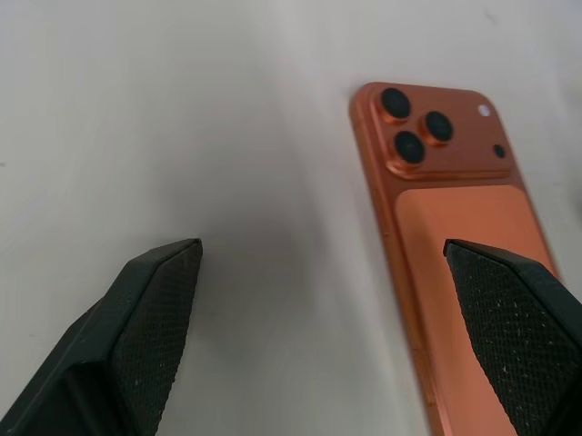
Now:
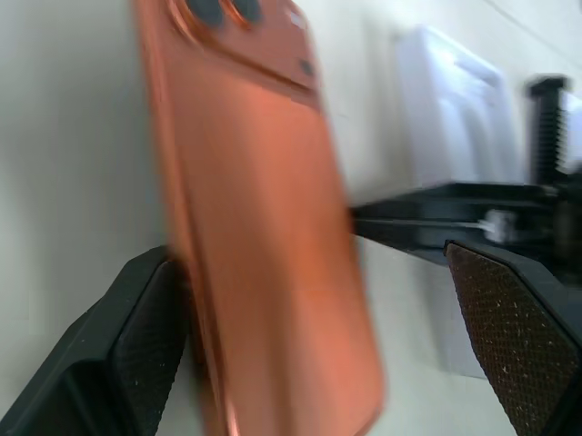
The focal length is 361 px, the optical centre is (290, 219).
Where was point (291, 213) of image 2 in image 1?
hidden
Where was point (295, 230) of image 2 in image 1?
hidden
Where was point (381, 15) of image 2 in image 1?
[569, 79]
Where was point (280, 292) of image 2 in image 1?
hidden
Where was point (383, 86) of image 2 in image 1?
out of view
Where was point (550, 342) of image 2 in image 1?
on the gripper
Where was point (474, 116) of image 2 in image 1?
out of view
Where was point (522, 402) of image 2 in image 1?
on the gripper
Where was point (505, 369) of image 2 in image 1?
on the gripper
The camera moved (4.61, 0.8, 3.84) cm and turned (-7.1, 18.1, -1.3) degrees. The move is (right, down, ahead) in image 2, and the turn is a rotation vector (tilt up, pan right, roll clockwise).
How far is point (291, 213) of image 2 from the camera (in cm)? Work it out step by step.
Match in image 1: hidden, so can't triangulate
Depth by eye ≈ 11.1 cm
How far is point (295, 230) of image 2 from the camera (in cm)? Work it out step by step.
Match in image 1: hidden, so can't triangulate
Depth by eye ≈ 11.0 cm
